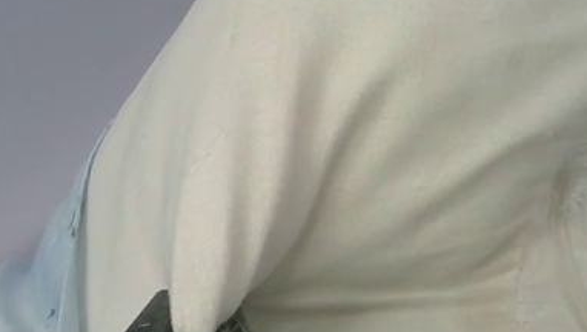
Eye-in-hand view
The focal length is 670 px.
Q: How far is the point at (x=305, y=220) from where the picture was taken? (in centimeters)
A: ~14.2 centimetres
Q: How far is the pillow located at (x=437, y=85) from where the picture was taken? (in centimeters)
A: ~14.1 centimetres
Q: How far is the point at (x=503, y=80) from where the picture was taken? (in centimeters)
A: ~14.3 centimetres
